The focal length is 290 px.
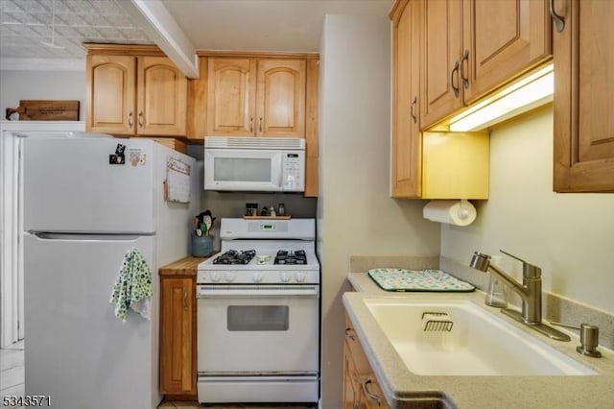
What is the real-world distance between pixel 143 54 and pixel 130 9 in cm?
88

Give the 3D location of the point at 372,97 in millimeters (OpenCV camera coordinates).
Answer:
(393, -639, 1750)

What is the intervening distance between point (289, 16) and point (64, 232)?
72.7 inches

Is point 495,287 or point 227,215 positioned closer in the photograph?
point 495,287

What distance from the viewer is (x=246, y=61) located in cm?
223

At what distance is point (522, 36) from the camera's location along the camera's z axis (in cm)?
69

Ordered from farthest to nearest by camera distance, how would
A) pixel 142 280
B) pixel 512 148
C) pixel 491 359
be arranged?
pixel 142 280 > pixel 512 148 > pixel 491 359

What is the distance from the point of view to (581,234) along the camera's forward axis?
35.3 inches

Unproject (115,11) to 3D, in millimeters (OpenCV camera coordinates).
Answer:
(-1215, -1227, 1860)

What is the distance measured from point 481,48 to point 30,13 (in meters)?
2.69

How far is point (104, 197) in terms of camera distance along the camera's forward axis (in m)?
1.69

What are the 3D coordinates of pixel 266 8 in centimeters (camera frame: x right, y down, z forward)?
(-24, -114, 171)

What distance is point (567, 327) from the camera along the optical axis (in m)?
0.91

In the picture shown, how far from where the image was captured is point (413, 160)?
1.42 m

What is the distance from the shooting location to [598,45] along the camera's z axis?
0.53 m

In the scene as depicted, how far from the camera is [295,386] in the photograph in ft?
6.08

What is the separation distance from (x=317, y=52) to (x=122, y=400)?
2.61m

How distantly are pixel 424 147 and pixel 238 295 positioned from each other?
52.7 inches

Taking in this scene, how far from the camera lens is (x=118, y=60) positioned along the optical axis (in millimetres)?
2197

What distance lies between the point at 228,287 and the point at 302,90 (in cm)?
152

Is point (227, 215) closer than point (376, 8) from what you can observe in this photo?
No

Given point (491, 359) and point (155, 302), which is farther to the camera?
point (155, 302)

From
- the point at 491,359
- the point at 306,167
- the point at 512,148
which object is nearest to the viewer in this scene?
the point at 491,359
